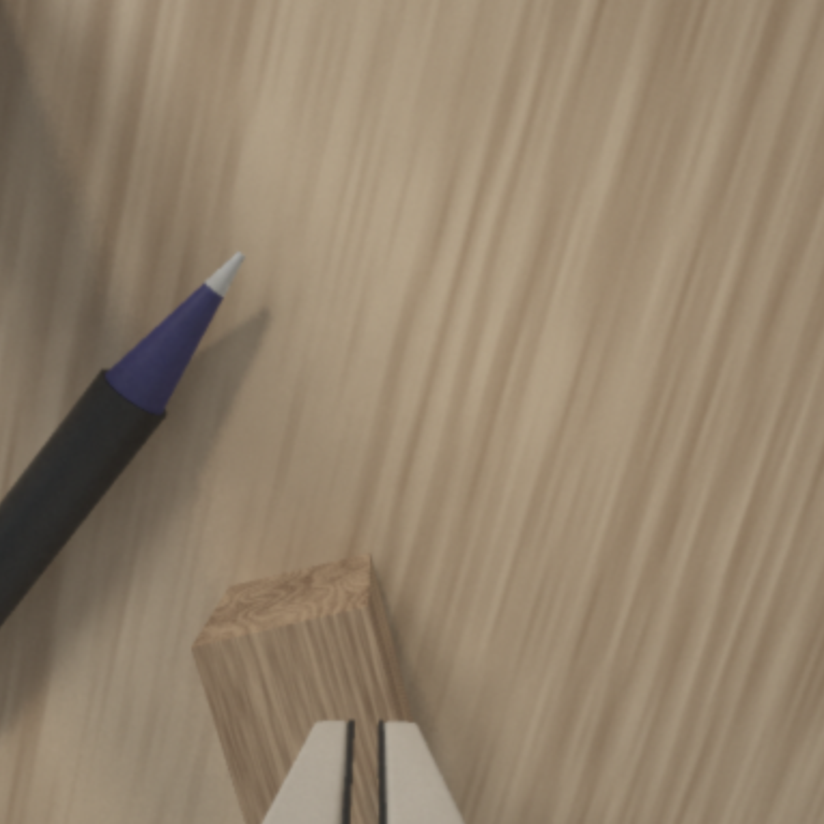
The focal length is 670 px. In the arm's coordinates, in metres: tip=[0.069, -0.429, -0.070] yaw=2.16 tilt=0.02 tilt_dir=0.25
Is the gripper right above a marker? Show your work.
Marker: at (48, 502)
Where the gripper would land: (367, 687)
Offset right in the image ≈ -0.071 m
Offset up in the image ≈ 0.033 m
Image right, in the arm's axes = (cos(yaw), sin(yaw)) = (cos(2.16), sin(2.16)) = (-0.556, 0.831)
Image up, in the arm's axes = (-sin(yaw), cos(yaw)) = (-0.831, -0.556)
Move = offset right * image right + offset up * image up = -0.071 * (-0.556, 0.831) + 0.033 * (-0.831, -0.556) = (0.012, -0.077) m
Target = tip + move = (0.069, -0.429) + (0.012, -0.077) = (0.081, -0.506) m
Distance to move = sqrt(0.012^2 + (-0.077)^2) = 0.078 m
Lined up (within 0.02 m)? 0.078 >= 0.02, so no
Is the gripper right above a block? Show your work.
Block: at (300, 678)
Where the gripper would land: (367, 687)
Offset right in the image ≈ -0.013 m
Offset up in the image ≈ 0.002 m
Image right, in the arm's axes = (cos(yaw), sin(yaw)) = (cos(2.16), sin(2.16)) = (-0.556, 0.831)
Image up, in the arm's axes = (-sin(yaw), cos(yaw)) = (-0.831, -0.556)
Move = offset right * image right + offset up * image up = -0.013 * (-0.556, 0.831) + 0.002 * (-0.831, -0.556) = (0.006, -0.012) m
Target = tip + move = (0.069, -0.429) + (0.006, -0.012) = (0.075, -0.441) m
Distance to move = sqrt(0.006^2 + (-0.012)^2) = 0.013 m
Lined up (within 0.02 m)? 0.013 < 0.02, so yes
